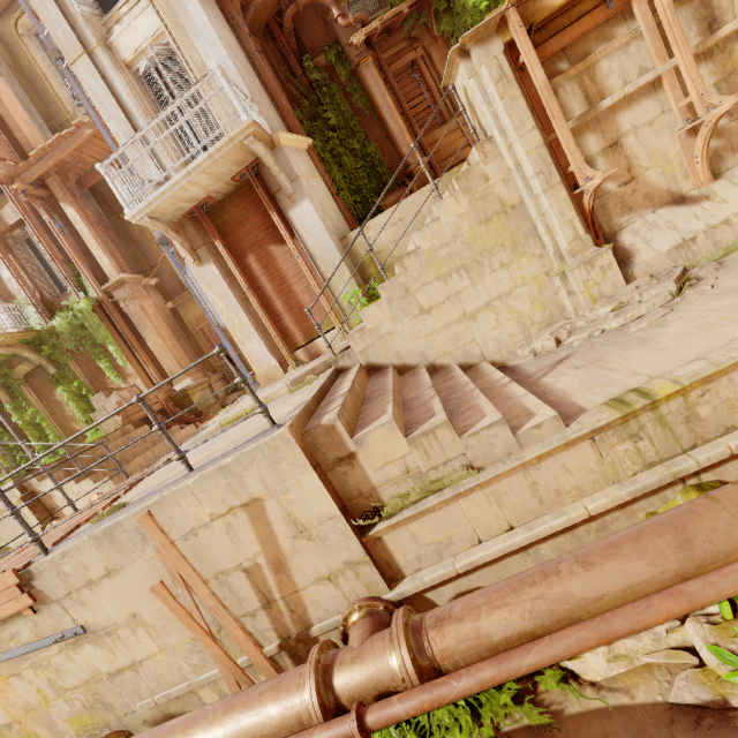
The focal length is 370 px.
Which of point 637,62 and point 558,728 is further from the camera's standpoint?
point 637,62

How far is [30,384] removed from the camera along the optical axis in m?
14.3

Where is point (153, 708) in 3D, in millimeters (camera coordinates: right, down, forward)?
(-2518, 3976, 4320)

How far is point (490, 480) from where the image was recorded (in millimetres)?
3578

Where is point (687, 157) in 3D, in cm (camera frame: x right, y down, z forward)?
(487, -323, 564)

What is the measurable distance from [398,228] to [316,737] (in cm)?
818

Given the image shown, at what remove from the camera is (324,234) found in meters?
8.23

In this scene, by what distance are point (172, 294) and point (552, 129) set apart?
1434 centimetres

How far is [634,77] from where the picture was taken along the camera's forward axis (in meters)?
5.50

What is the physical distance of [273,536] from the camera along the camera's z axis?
12.4 feet

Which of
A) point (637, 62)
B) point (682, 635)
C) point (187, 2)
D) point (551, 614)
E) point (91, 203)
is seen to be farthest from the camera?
point (91, 203)

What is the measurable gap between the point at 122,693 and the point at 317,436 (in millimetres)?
3939

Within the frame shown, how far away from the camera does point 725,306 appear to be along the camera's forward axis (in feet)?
13.7

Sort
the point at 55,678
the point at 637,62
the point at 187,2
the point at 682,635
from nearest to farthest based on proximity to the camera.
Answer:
the point at 682,635, the point at 55,678, the point at 637,62, the point at 187,2

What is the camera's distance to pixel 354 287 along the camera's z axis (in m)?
8.39

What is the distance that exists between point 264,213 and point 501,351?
626 centimetres

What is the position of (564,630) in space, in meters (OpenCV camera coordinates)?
(1.46, 1.95, 2.76)

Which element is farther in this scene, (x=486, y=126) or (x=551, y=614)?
(x=486, y=126)

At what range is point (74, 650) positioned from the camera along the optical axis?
422 centimetres

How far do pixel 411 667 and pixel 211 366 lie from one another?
14.3 meters

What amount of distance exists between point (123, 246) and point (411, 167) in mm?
11769

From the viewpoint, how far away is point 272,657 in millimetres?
4066
